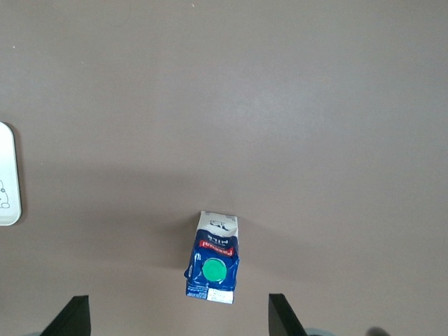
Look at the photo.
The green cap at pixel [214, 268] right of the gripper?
Yes
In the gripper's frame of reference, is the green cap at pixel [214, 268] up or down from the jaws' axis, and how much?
You'd move 8.8 cm down.
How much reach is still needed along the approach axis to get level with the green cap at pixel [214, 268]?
Looks like 27.1 cm.
